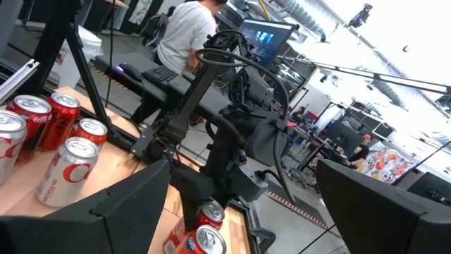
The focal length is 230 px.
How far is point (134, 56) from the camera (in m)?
1.339
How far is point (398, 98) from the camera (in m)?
4.666
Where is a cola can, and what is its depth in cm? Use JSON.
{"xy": [29, 106], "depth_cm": 40.1}
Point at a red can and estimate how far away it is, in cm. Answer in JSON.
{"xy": [212, 215], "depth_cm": 38.1}
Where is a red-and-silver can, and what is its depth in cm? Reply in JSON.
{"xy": [74, 161], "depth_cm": 37.7}
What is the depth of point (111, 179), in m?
0.550
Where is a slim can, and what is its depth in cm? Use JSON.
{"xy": [204, 242], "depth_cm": 33.0}
